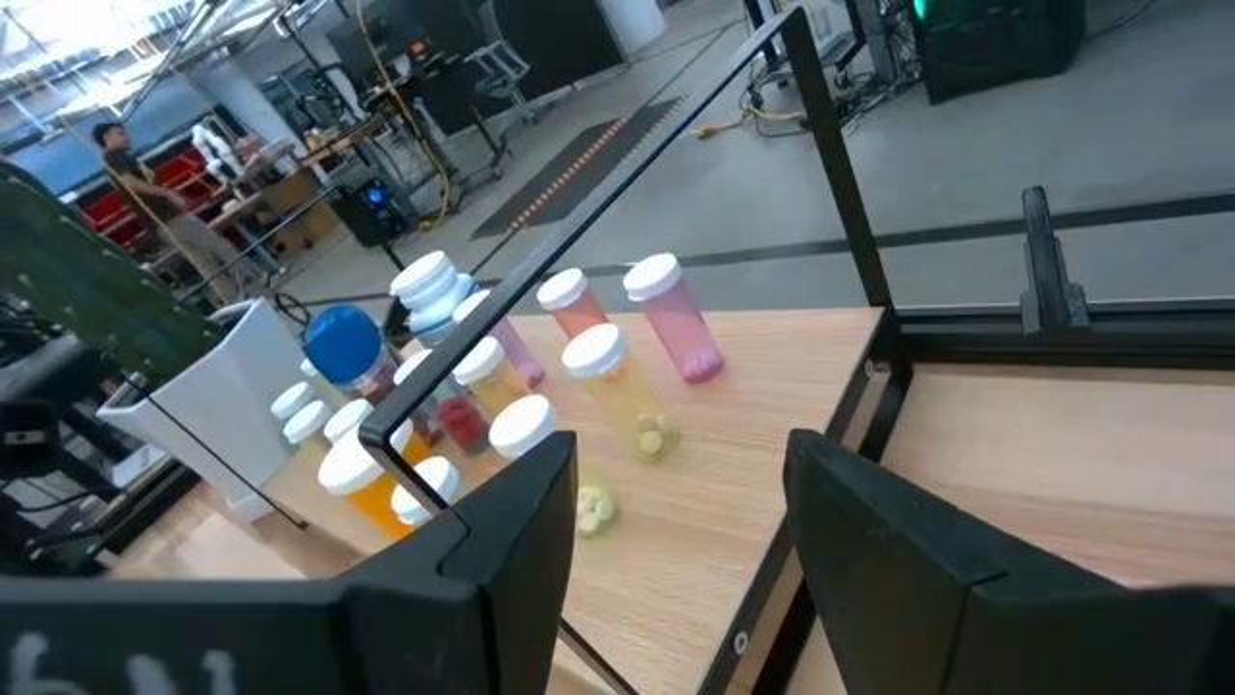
1. Is the small bottle at (653, 282) more than 2 inches wide, edge to edge?
No.
2. What is the length of the small bottle at (653, 282) at its widest or tallest, whichever is longer?
2.4 inches.
3. How much distance separates the camera from the small bottle at (653, 282)?
10.9 inches.
